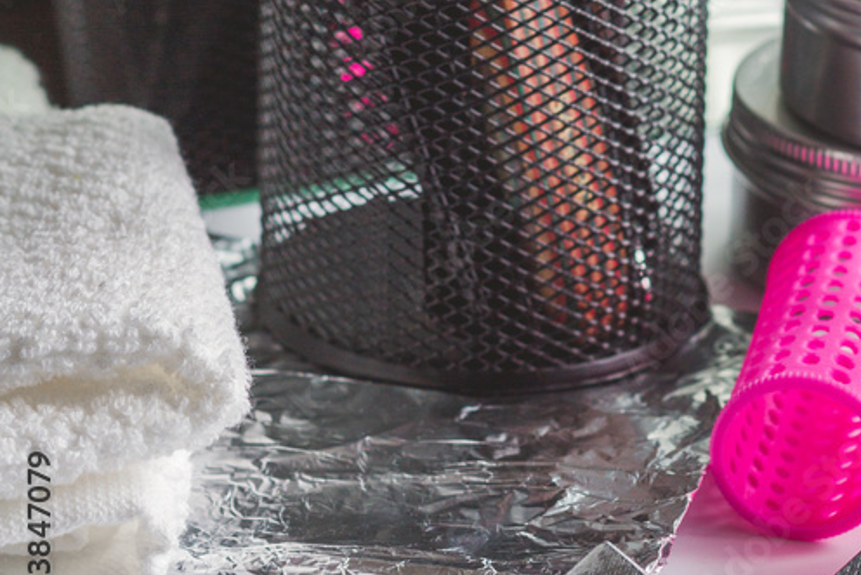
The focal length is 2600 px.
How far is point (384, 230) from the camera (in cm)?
46.2
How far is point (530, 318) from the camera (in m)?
0.461
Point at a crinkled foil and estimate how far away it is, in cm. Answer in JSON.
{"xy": [445, 469], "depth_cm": 43.8}
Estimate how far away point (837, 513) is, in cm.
43.0
